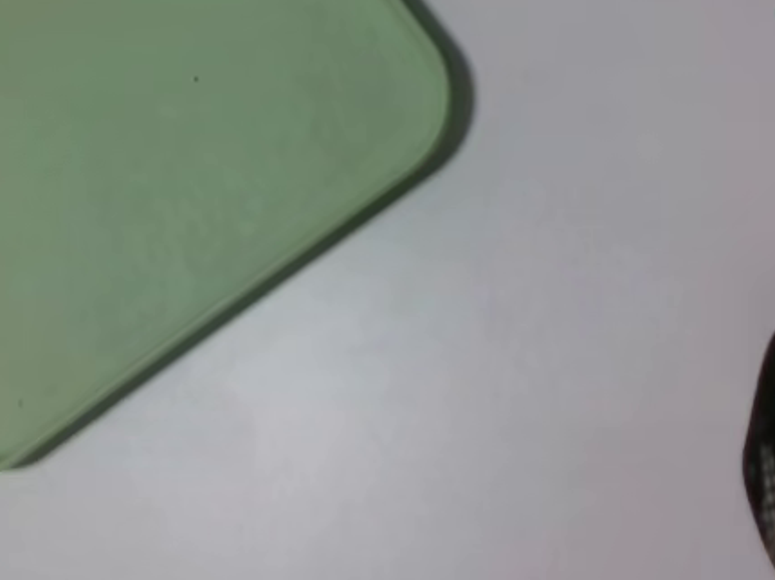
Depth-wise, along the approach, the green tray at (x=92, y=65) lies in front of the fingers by 34.1 centimeters.
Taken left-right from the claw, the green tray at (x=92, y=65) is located 6.8 centimeters to the left.
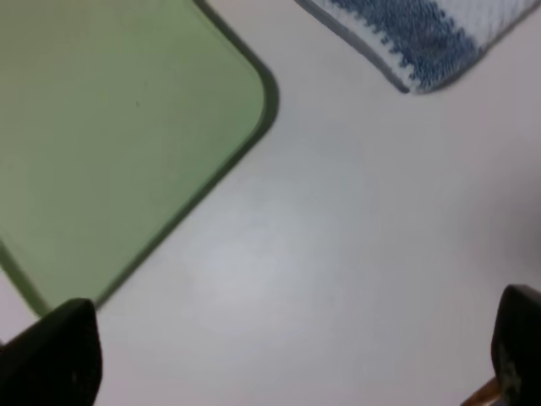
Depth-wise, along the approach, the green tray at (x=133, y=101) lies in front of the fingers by 29.5 centimeters.
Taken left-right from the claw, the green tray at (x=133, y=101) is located 11.0 centimeters to the left.
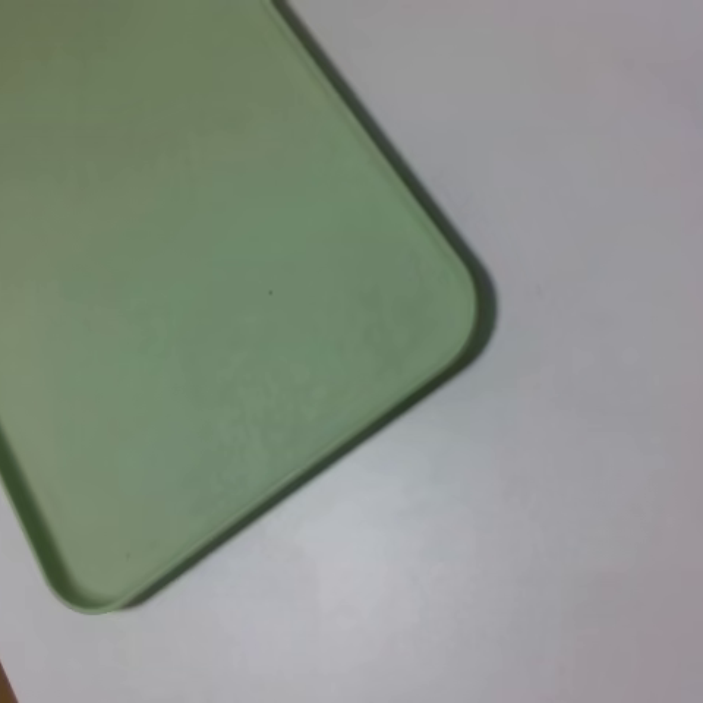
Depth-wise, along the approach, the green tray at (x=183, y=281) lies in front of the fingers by 34.1 centimeters.
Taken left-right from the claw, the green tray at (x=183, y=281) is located 7.0 centimeters to the left.
